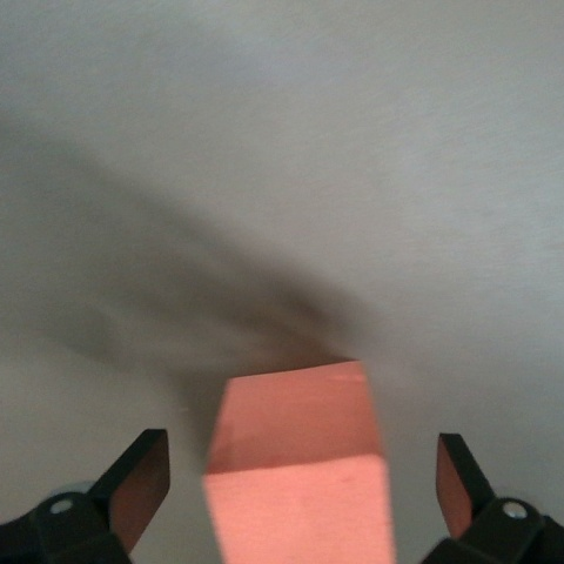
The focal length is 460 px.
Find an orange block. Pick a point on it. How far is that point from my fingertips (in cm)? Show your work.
Where the fingertips would meet: at (304, 459), depth ≈ 16.4 cm
Orange block: at (296, 478), depth ≈ 13.6 cm
Forward = object depth − fingertip depth = 13.6 − 16.4 = -2.8 cm
Right of the fingertips ≈ 0.0 cm
Down from the fingertips ≈ -0.5 cm
Distance = √(forward² + right² + down²) = √((-2.8)² + 0.0² + (-0.5)²) = 2.8 cm
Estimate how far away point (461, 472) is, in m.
0.125
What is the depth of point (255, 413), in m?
0.165
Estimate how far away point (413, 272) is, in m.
0.189
